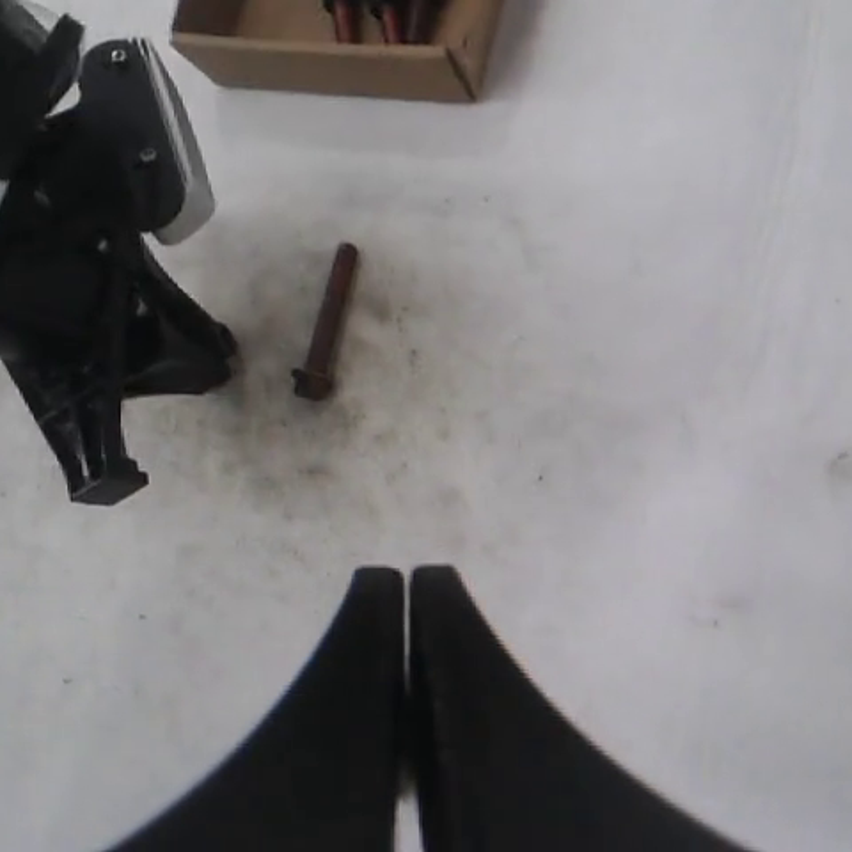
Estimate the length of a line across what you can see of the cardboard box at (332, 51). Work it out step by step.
True size ≈ 15.5 cm
Edge pixels: (180, 51), (489, 51)
Apparent size = 489 - 180 = 309 px
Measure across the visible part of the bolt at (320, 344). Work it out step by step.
True size ≈ 7.6 cm
Edge pixels: (310, 400), (339, 246)
Apparent size = sqrt((339 - 310)^2 + (400 - 246)^2) = 157 px
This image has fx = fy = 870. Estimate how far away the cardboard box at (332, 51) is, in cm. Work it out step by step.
Depth = focal length * true size / apparent size = 870 * 15.5 / 309 = 43.6 cm
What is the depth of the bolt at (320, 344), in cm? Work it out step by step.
Depth = focal length * true size / apparent size = 870 * 7.6 / 157 = 42.1 cm
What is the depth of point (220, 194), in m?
0.455
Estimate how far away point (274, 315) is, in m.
0.425
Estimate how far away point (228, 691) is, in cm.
38.3
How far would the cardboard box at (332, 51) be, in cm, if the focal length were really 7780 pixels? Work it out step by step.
Depth = focal length * true size / apparent size = 7780 * 15.5 / 309 = 390.3 cm
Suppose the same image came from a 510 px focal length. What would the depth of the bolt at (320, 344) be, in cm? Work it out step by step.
Depth = focal length * true size / apparent size = 510 * 7.6 / 157 = 24.7 cm
